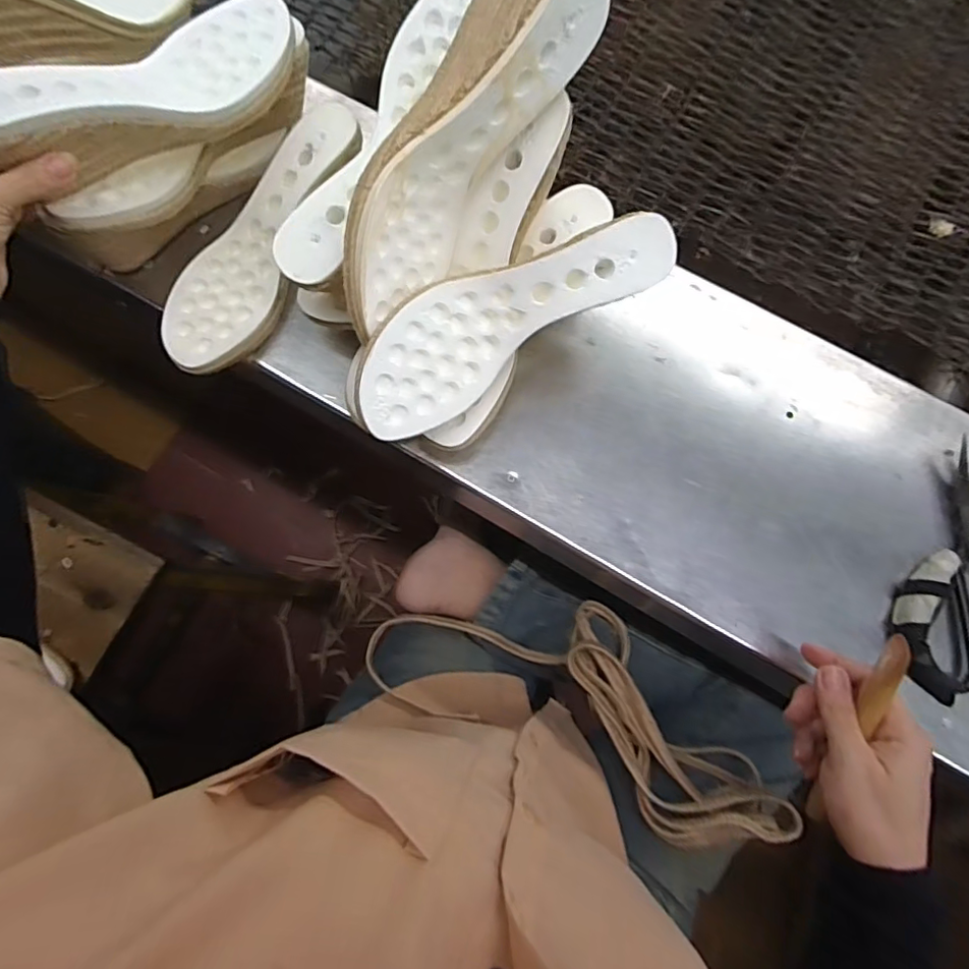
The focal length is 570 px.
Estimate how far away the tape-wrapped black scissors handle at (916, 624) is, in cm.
41.5
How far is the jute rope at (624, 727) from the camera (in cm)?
53.5
